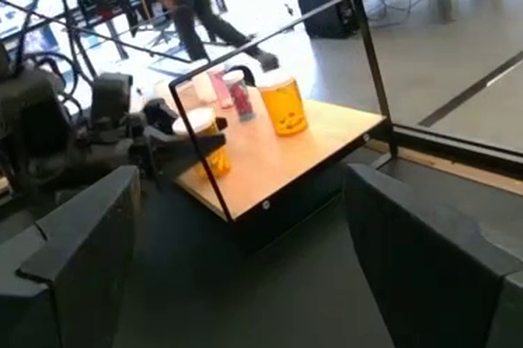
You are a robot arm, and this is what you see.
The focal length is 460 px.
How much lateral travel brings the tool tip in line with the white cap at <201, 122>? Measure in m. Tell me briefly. About 0.020 m left, I think.
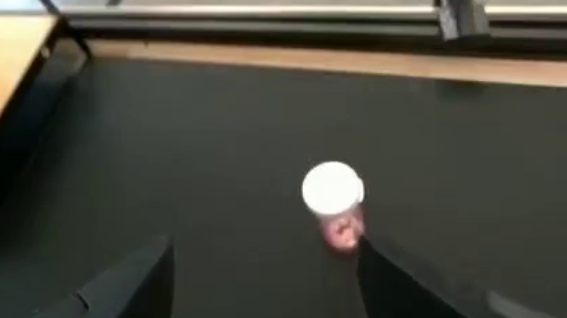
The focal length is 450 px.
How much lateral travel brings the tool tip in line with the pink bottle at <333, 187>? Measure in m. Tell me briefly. About 0.035 m right, I think.
